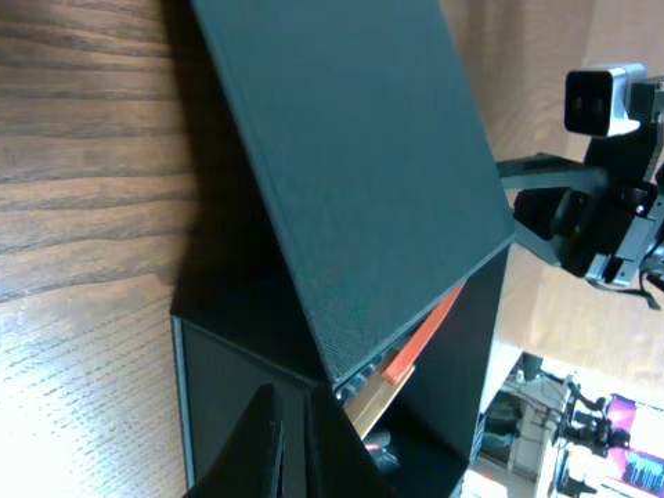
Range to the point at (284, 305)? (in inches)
about 7.7in
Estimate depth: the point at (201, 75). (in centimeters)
about 16.8cm
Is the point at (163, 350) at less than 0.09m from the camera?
no
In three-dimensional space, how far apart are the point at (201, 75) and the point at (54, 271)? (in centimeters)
about 8.9cm
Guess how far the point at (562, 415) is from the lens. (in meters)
about 2.248m
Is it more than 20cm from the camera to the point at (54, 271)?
no
